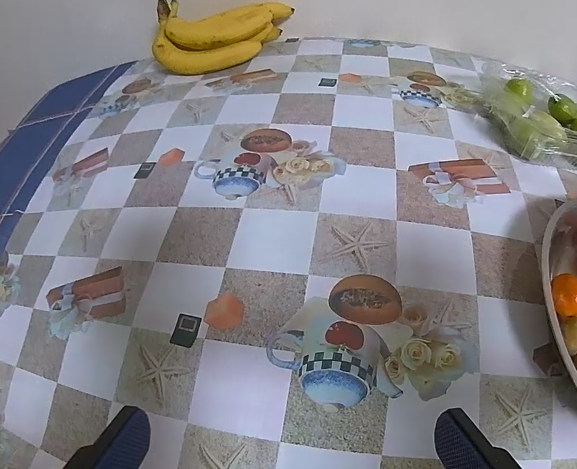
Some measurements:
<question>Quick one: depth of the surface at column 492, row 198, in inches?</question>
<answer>11.3 inches.</answer>
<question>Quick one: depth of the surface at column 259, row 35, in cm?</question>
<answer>47.1 centimeters.</answer>
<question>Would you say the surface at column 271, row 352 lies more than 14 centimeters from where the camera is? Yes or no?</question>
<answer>Yes.</answer>
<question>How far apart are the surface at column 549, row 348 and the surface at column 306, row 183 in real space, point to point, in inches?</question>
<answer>9.8 inches.</answer>
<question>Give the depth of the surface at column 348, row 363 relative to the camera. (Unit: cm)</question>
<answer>21.6 centimeters.</answer>
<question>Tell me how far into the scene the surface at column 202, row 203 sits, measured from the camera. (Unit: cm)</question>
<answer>31.6 centimeters.</answer>
